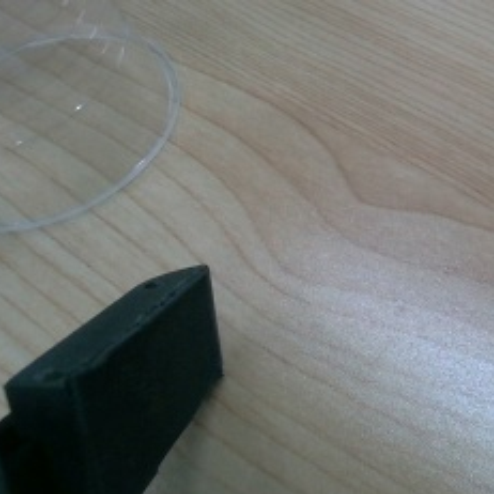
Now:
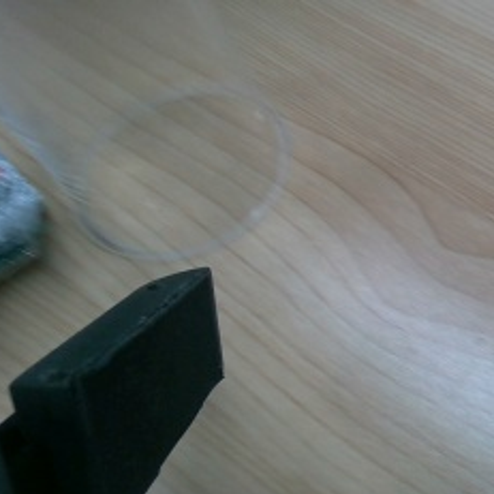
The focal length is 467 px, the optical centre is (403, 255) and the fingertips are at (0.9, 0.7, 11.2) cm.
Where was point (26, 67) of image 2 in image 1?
out of view
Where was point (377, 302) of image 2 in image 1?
[275, 270]
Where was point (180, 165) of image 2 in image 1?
[46, 120]
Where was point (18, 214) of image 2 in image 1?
out of view
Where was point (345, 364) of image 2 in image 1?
[232, 348]
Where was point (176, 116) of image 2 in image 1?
[44, 64]
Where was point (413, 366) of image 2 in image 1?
[316, 346]
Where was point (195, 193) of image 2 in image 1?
[61, 152]
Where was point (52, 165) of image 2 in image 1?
out of view
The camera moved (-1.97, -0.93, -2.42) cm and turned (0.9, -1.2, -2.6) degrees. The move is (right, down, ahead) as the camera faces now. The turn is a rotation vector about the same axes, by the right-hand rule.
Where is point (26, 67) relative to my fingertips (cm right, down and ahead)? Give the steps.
Match in image 1: out of view, so can't triangulate
Depth ≈ 17.4 cm
Right of the camera ≈ -14.2 cm
Down from the camera ≈ -7.1 cm
From the fingertips = (right, down, depth) − fingertips = (-14.2, -7.1, 17.4) − (0.9, 0.7, 11.2) = (-15.1, -7.8, 6.2) cm
Between the fingers? no
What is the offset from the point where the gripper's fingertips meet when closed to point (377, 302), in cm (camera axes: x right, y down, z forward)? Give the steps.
Match in image 1: (275, 270)
Lens distortion: small
Corrected for the turn = (275, 270) rotated by (-0.9, 1.2, 2.6) degrees = (285, 272)
Disparity in x = 285 − 377 = -92 px
Pixels from centre = 285 − 403 = -118 px
Depth = (focal length × move right − pixels from centre × move ahead) / disparity = (467 × (-1.97) − (-118) × (-2.42)) / (-92) = (-919.99 − 285.56) / (-92) = -1205.55 / (-92) = 13.1 cm
Right of the camera = (x − centre x) × depth / focal length = (377 − 403) × 13.1 / 467 = -0.7 cm
Down from the camera = (y − centre y) × depth / focal length = (302 − 255) × 13.1 / 467 = 1.3 cm
From the fingertips = (right, down, depth) − fingertips = (-0.7, 1.3, 13.1) − (0.9, 0.7, 11.2) = (-1.6, 0.6, 1.9) cm
Between the fingers? no
